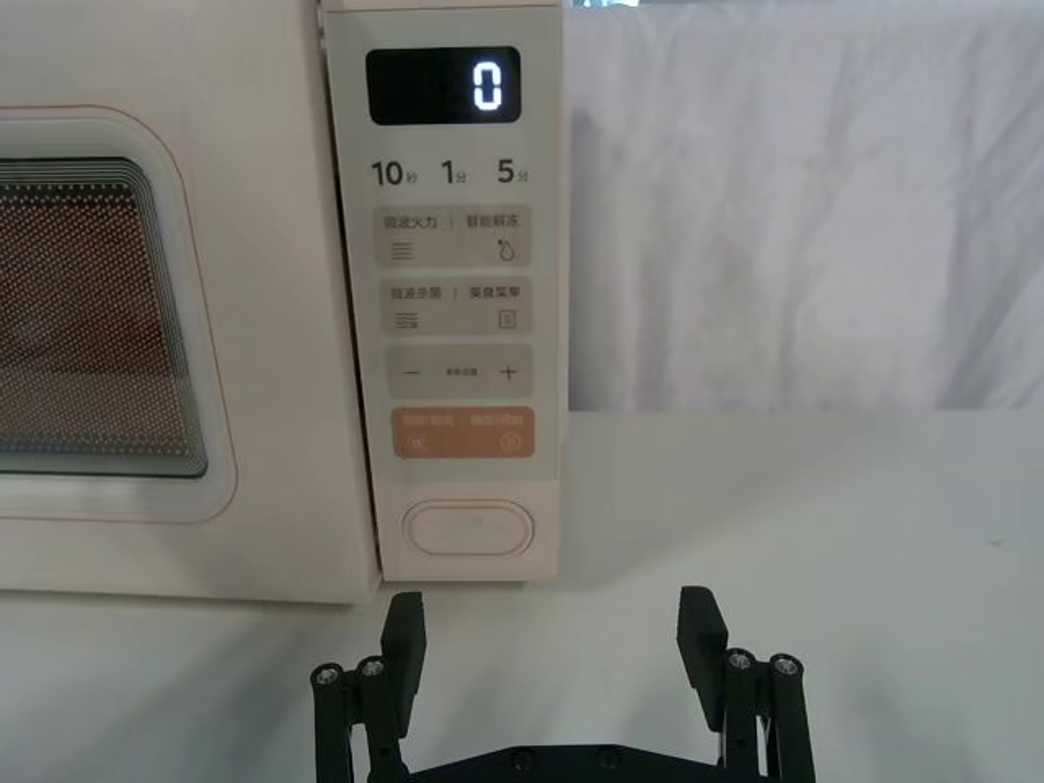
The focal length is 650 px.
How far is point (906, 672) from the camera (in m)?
0.259
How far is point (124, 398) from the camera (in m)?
0.265
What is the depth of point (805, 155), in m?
0.513
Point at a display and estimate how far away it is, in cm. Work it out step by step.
Position in the image: (465, 85)
Opposite edges: (367, 87), (519, 84)
Span in pixels = sqrt((519 - 367)**2 + (87 - 84)**2) = 152 px
Actual span ~ 5.2 cm
Distance = focal length * actual span / span in pixels = 650 * 5.2 / 152 = 22.2 cm
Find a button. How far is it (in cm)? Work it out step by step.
Position in the image: (444, 529)
Opposite edges: (405, 528), (532, 528)
Span in pixels = 532 - 405 = 127 px
Actual span ~ 5.6 cm
Distance = focal length * actual span / span in pixels = 650 * 5.6 / 127 = 28.7 cm
